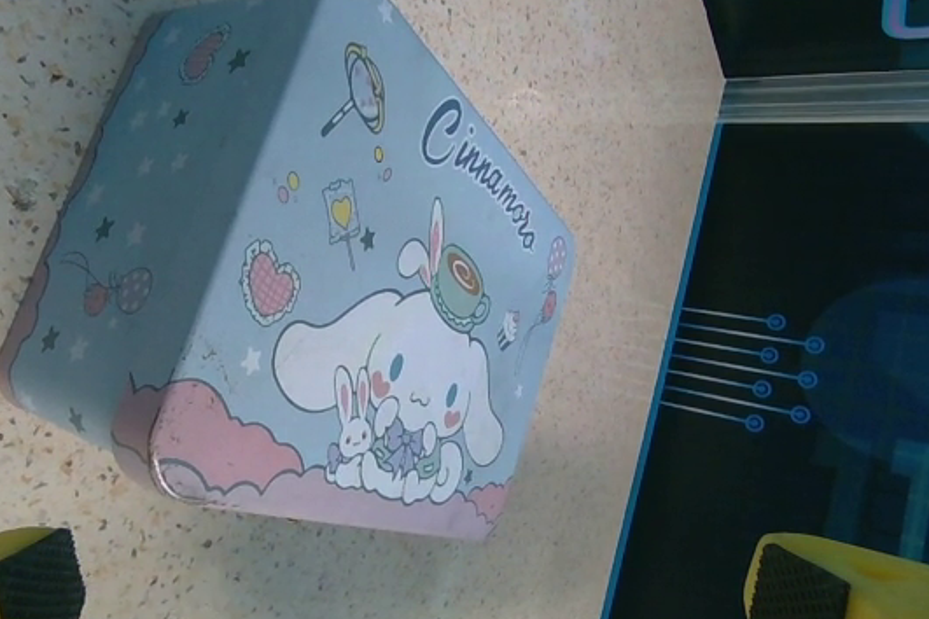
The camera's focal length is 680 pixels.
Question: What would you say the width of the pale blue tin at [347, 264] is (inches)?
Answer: Maybe 5.0 in.

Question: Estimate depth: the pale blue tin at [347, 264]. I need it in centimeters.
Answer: That's 17.2 cm.

